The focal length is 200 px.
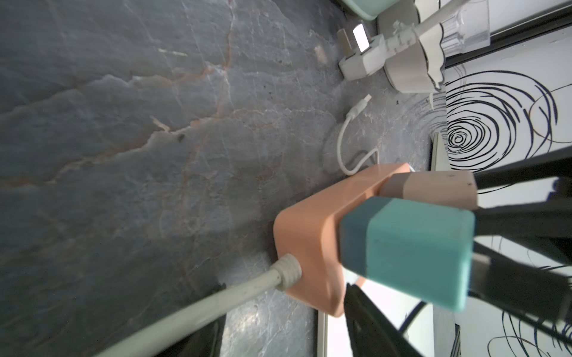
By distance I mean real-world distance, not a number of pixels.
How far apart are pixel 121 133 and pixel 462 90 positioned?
0.802 meters

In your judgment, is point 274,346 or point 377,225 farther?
point 274,346

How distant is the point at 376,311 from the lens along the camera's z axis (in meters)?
0.074

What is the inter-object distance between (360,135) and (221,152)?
151mm

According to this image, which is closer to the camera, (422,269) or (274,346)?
(422,269)

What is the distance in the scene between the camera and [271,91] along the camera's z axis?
0.123 m

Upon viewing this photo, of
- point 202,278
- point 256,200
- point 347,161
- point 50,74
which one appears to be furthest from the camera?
point 347,161

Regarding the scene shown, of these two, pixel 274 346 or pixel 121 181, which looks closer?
pixel 121 181

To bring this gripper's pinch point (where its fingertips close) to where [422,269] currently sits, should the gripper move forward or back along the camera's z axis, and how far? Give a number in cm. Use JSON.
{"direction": "back", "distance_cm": 1.9}

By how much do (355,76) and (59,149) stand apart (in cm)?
18.2

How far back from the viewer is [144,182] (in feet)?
0.256

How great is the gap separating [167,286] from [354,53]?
189 mm

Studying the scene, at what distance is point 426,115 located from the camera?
391 mm

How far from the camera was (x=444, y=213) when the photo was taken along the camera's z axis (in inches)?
3.45

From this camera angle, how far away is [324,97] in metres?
0.162

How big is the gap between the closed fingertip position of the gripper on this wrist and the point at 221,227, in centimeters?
4.2

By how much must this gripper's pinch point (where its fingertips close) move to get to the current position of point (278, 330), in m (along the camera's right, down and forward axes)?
(-0.003, 0.035, 0.027)

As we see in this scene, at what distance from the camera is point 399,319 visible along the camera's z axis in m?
0.225

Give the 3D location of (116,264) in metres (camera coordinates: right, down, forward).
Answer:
(-0.060, 0.028, 0.072)

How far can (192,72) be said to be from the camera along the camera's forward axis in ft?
0.300

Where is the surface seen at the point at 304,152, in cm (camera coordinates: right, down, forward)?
(1.5, -1.9, 14.3)

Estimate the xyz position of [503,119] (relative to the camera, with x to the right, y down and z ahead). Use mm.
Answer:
(574, -150, 522)

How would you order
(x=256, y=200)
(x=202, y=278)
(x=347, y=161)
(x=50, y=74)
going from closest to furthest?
(x=50, y=74) → (x=202, y=278) → (x=256, y=200) → (x=347, y=161)

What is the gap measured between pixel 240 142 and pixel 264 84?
3.9 centimetres

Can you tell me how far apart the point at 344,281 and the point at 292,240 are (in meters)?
0.032

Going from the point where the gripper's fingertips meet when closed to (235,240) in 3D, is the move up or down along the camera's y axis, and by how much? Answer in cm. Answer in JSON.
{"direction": "up", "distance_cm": 2.1}

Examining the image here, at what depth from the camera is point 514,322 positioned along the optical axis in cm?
50.9
